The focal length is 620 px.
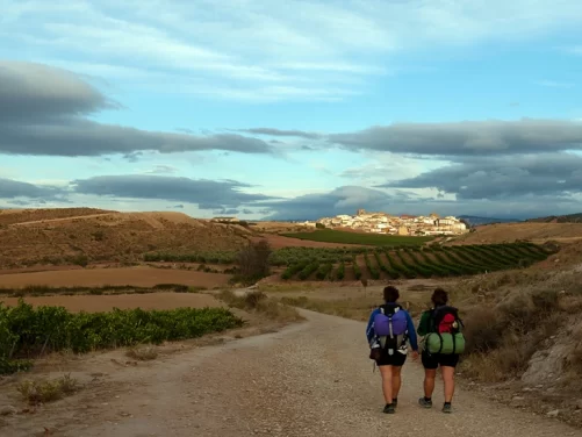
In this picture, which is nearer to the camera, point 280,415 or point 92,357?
point 280,415

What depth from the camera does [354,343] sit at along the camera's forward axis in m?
22.5

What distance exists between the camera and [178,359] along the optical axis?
1680cm

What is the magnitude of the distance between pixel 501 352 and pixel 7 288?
55.3 meters

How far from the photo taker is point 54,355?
52.3 ft

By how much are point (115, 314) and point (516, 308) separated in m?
14.1

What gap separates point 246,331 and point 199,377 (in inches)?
547

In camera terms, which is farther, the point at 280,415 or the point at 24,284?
the point at 24,284

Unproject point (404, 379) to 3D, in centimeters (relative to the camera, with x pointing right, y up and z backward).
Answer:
(261, -370, -1436)

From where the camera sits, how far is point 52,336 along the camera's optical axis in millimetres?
17163

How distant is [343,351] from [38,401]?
1109 centimetres

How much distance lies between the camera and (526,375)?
12.5m

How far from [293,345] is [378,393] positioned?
9.63 m

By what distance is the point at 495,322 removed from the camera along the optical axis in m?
15.4

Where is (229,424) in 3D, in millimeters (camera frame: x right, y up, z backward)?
(-920, -3080, -9324)

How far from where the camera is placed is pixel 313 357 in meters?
18.2

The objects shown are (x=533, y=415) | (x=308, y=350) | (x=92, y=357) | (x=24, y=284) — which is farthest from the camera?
(x=24, y=284)

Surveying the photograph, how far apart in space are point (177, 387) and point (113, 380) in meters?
1.55

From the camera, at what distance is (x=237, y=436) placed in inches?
340

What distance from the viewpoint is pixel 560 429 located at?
8.83m

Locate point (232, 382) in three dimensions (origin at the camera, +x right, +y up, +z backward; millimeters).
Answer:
(-1229, -3477, -13206)

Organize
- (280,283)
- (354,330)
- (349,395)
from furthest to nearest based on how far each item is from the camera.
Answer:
(280,283) > (354,330) > (349,395)

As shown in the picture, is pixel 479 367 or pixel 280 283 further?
pixel 280 283
